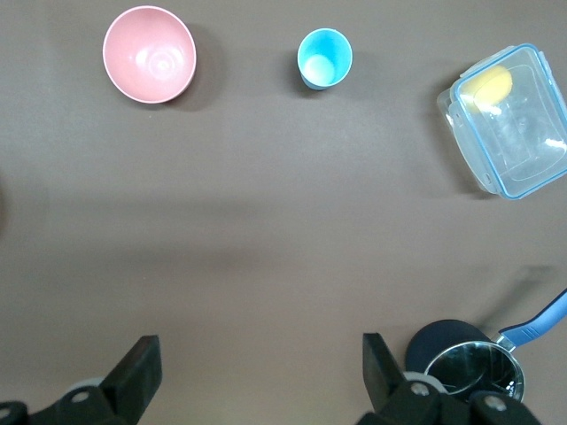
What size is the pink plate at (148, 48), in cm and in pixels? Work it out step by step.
True span ≈ 13.9 cm
Edges: (117, 87), (181, 22)
Apparent span = √((181 − 117)² + (87 − 22)²) = 91 px
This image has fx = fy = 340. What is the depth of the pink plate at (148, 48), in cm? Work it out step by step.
Depth = focal length × true span / apparent span = 340 × 13.9 / 91 = 51.9 cm
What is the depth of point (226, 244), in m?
0.598
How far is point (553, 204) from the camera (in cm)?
59.1
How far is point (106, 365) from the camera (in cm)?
63.0
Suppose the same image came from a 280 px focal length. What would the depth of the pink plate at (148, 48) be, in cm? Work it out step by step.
Depth = focal length × true span / apparent span = 280 × 13.9 / 91 = 42.8 cm
